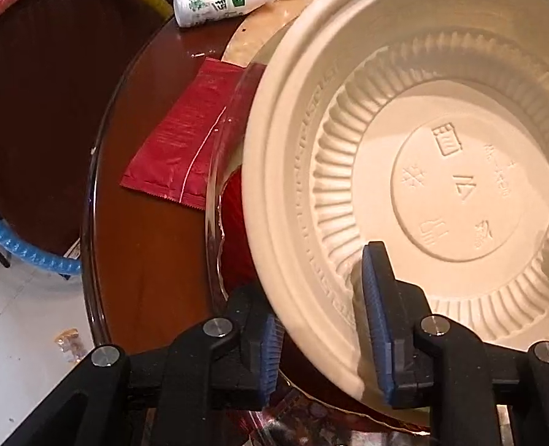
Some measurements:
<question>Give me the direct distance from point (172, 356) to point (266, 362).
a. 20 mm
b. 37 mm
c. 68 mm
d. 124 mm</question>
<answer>a. 20 mm</answer>
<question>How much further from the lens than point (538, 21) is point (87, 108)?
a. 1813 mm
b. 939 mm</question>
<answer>b. 939 mm</answer>
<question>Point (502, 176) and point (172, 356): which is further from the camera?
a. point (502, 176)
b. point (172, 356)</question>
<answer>a. point (502, 176)</answer>
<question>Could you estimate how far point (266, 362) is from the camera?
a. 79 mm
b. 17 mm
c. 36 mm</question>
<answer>a. 79 mm</answer>
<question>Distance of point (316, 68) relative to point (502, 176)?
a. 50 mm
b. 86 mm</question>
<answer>b. 86 mm</answer>
